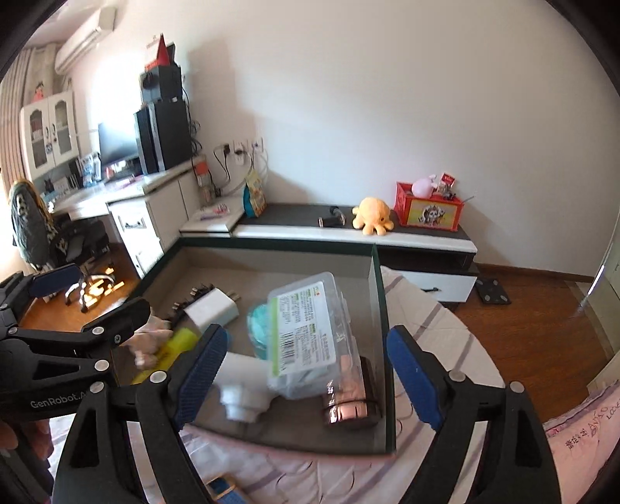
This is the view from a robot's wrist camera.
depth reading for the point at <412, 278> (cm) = 102.0
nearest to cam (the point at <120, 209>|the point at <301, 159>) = point at <120, 209>
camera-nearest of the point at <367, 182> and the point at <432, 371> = point at <432, 371>
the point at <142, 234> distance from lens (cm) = 93.7
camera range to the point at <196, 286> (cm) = 30.8
